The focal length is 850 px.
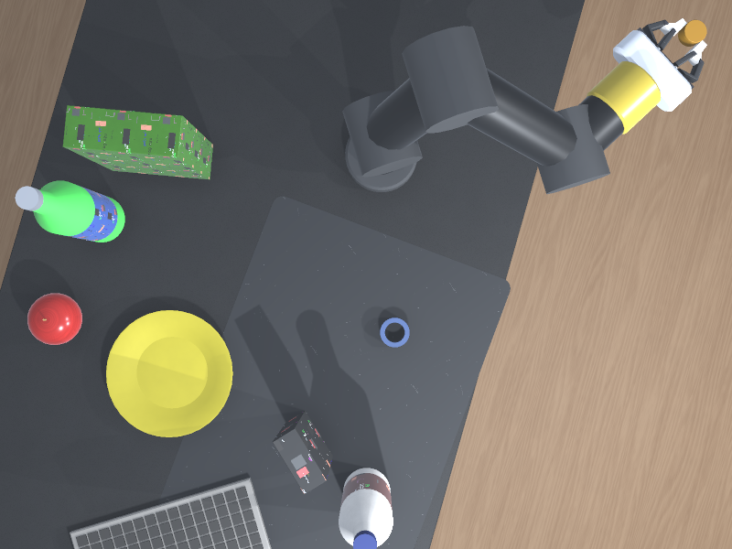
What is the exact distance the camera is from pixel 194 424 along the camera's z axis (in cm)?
136.4

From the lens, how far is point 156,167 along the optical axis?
1.305 m

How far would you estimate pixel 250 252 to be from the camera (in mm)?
1389

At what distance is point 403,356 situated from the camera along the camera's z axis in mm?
1383

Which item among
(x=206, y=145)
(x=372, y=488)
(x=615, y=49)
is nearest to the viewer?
(x=615, y=49)

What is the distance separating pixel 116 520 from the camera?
1366mm

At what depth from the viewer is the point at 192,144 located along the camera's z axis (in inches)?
49.03

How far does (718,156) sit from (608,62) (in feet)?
1.210

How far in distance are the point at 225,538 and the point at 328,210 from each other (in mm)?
550

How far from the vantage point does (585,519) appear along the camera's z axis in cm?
216.6

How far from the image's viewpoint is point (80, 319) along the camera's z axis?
134.8cm

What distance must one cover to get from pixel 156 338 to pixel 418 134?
577 millimetres

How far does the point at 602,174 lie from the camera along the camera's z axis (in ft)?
3.628

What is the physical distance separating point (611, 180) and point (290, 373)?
117.2 cm

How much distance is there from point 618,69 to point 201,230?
68.5 cm

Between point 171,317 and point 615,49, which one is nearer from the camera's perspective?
point 615,49

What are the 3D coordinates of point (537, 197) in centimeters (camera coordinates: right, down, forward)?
(44.0, -19.8, 218.9)

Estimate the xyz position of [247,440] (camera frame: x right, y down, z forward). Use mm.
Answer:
(-192, 269, 1381)

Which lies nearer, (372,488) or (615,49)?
(615,49)

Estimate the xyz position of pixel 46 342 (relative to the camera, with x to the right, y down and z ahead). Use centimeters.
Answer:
(-50.0, 10.7, 133.4)

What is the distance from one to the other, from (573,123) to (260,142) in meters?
0.529

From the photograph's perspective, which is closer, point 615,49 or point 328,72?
point 615,49

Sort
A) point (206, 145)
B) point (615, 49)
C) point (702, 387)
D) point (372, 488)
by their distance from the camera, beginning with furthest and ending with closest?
1. point (702, 387)
2. point (206, 145)
3. point (372, 488)
4. point (615, 49)
